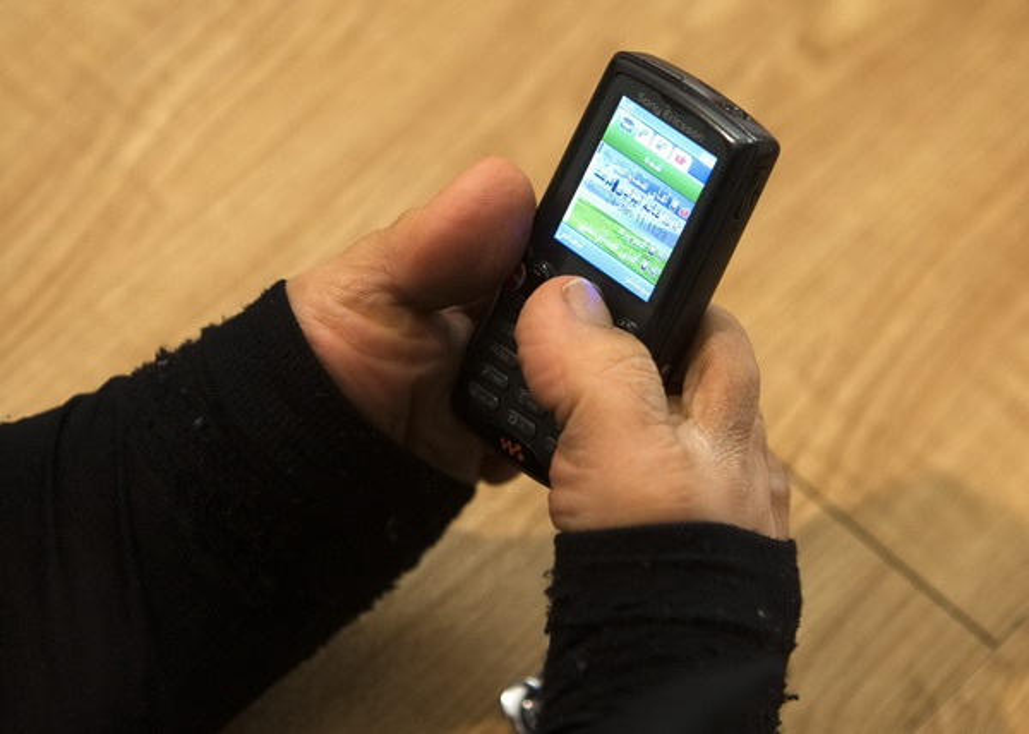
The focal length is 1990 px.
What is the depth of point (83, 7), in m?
0.596
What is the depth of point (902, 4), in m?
0.599
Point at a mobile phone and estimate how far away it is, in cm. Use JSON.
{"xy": [625, 237], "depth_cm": 46.1}
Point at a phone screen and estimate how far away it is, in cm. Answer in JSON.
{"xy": [635, 198], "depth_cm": 46.2}
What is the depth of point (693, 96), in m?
0.453
